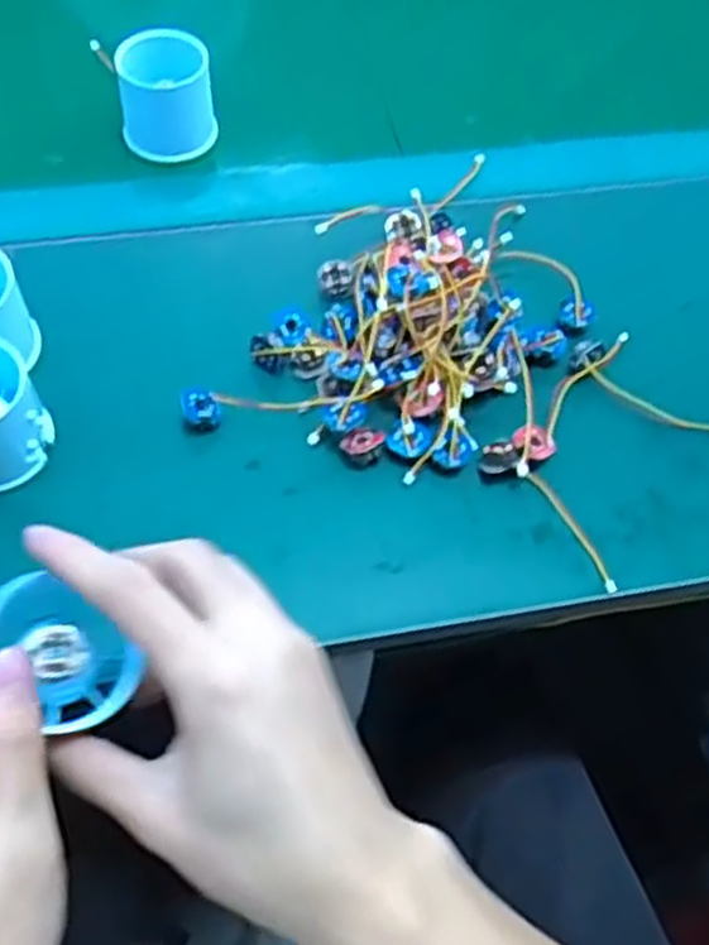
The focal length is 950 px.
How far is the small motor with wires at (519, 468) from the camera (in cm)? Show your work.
Endpoints: (481, 459), (618, 589)
True size: about 9.1 cm
Size in the image = sqrt((618 - 481)^2 + (589 - 459)^2) = 189 px
Distance = focal length * true size / size in the image = 950 * 9.1 / 189 = 45.7 cm
